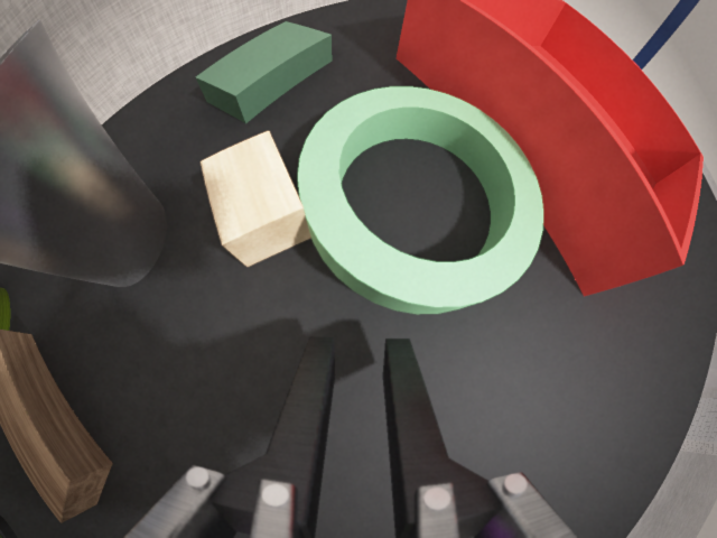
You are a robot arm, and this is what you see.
**Order the spot at (580, 184) and the spot at (295, 21) by distance to the camera: which is closest?**
The spot at (580, 184)

**Q: distance between the block at (253, 200) and the cup at (83, 184), in millimeters?**
Around 61 mm

**I'd like the distance from the camera to the spot at (244, 316). (Unit: millimeters)**
Around 111 mm

**distance camera the cup at (83, 184)
(Unit: millimeters)**
Around 56 mm

